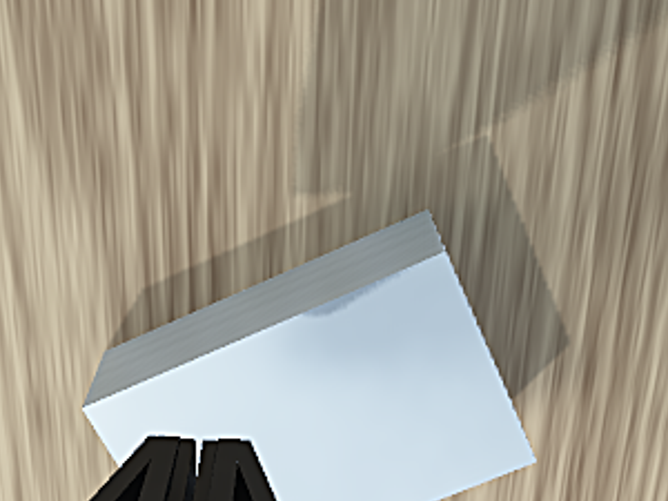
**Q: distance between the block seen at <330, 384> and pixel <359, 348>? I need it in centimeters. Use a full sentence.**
Measured in 3D, the distance from the block seen at <330, 384> to pixel <359, 348> is 0.7 cm.

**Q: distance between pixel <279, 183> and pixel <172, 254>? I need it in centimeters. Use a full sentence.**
Measured in 3D, the distance from pixel <279, 183> to pixel <172, 254> is 2.0 cm.

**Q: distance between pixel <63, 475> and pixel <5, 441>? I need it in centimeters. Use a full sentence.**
Measured in 3D, the distance from pixel <63, 475> to pixel <5, 441> is 1.1 cm.

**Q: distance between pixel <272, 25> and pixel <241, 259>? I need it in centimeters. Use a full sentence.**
Measured in 3D, the distance from pixel <272, 25> to pixel <241, 259> is 3.5 cm.

